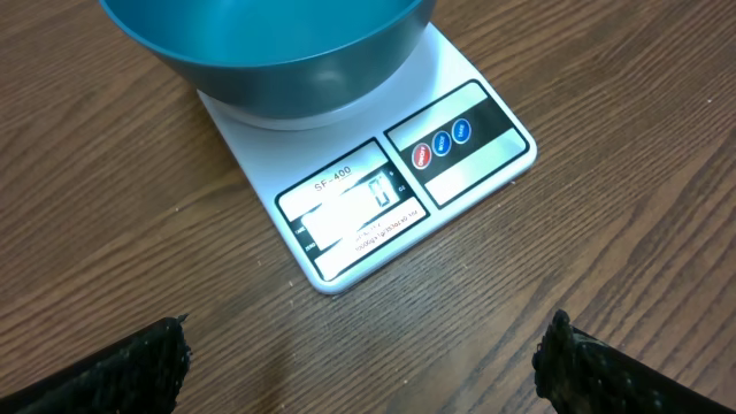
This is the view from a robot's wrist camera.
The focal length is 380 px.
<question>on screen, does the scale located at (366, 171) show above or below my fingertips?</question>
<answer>above</answer>
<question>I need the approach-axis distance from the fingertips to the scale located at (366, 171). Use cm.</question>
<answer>12.7</answer>
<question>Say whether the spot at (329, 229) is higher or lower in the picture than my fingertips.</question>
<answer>higher</answer>
